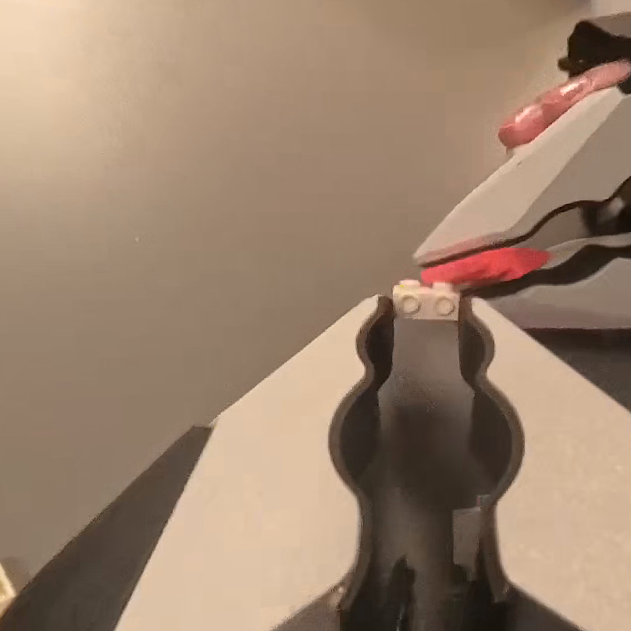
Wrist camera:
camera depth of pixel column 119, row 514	84 millimeters
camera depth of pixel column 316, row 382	105 millimeters
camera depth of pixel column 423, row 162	219 millimeters
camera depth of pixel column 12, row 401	135 millimeters
